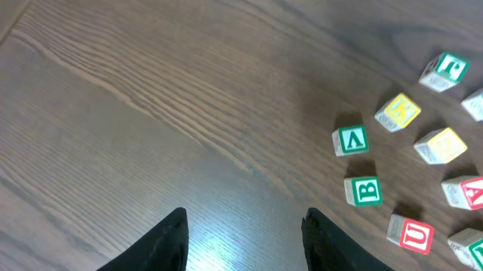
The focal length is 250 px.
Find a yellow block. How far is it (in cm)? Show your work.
Pixel: (403, 110)
Endpoints: (393, 101), (412, 120)
Size in the image = sqrt((412 - 393)**2 + (120 - 101)**2) = 27 px
Actual size ~ 3.0 cm
Depth = focal length * actual size / size in the image = 250 * 3.0 / 27 = 27.8 cm
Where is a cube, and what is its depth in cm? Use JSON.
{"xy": [445, 71], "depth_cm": 28.1}
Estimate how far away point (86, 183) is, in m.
0.340
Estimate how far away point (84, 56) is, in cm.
37.3
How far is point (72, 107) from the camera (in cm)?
36.1
